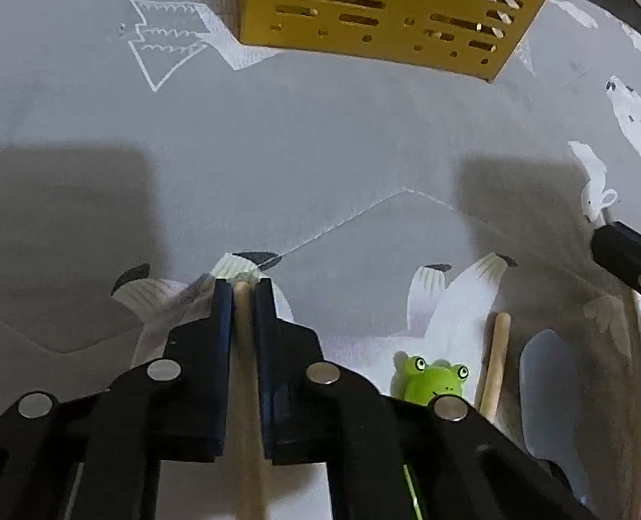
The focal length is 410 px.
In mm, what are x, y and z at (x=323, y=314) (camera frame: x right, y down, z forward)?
(1, 18, 133)

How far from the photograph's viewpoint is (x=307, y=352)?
86 millimetres

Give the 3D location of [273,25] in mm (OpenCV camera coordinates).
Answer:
(-18, -105, 163)

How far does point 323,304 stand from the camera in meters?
0.14

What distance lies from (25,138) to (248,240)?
0.309 feet

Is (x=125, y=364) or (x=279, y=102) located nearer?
(x=125, y=364)

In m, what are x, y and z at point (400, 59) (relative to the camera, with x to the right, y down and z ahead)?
(0.045, -0.100, 0.193)

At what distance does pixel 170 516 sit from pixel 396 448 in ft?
0.26

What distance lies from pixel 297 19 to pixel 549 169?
0.496 feet

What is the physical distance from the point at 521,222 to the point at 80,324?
18.0 centimetres

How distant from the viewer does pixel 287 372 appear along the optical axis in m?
0.08

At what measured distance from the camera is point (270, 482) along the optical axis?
0.359 ft

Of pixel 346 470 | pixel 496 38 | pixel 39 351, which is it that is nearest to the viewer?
pixel 346 470

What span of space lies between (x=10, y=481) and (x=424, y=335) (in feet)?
0.41

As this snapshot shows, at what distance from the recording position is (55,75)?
5.24 inches

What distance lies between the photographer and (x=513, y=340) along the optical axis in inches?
5.90

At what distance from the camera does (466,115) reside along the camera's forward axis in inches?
7.50

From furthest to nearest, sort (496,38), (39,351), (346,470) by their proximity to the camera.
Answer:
(496,38), (39,351), (346,470)

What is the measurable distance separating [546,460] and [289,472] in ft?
0.34

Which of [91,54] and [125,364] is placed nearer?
[125,364]

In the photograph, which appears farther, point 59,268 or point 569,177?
point 569,177

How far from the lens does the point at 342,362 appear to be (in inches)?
5.09

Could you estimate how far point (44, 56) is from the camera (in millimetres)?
134
